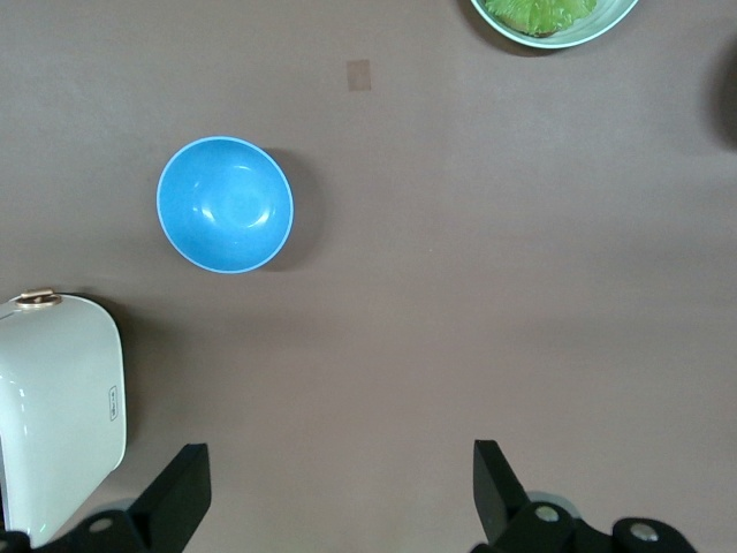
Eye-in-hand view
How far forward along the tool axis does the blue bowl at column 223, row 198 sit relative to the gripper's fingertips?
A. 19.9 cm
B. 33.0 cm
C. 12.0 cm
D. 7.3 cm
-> B
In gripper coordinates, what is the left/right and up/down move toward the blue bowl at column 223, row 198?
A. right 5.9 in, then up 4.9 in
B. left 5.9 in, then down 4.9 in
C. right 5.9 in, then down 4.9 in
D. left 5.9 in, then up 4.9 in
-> D
